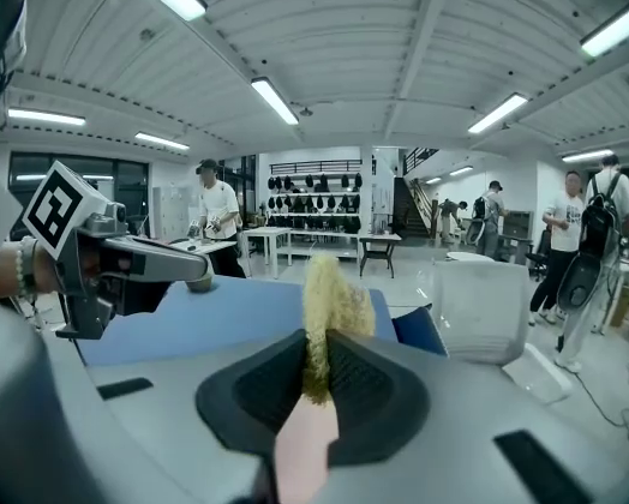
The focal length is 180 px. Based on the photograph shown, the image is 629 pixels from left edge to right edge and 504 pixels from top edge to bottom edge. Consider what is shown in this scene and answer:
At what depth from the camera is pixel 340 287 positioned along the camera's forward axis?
0.121 m

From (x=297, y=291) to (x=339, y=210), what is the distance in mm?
2833

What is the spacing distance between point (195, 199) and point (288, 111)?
3443mm

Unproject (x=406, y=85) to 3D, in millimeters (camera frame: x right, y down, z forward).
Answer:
(1051, -1893, 1453)

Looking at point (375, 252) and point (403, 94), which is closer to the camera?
point (403, 94)

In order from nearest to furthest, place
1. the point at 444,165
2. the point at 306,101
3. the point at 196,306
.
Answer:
the point at 196,306, the point at 306,101, the point at 444,165

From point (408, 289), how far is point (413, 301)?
33.0cm

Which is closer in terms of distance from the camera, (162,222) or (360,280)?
(360,280)

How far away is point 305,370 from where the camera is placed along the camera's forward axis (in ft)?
0.352

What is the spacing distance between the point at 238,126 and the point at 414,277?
161.50 inches

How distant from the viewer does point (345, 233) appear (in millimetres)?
3307

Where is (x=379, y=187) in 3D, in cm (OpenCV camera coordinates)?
(159.7, -155.9, 409.9)

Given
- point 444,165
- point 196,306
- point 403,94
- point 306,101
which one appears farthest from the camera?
point 444,165

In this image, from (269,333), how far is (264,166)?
4.342m

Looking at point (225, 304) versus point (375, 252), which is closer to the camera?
point (225, 304)

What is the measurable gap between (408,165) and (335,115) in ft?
7.801

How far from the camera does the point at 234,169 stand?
13.452 ft

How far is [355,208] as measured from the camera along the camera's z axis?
3.194 m

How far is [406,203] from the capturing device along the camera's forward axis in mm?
4017

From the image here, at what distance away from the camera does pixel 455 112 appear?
1841 millimetres

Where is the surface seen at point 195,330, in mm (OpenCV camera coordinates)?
(-296, 199, 388)

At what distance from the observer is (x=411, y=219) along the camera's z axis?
13.184 feet

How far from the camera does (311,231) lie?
3.428 meters
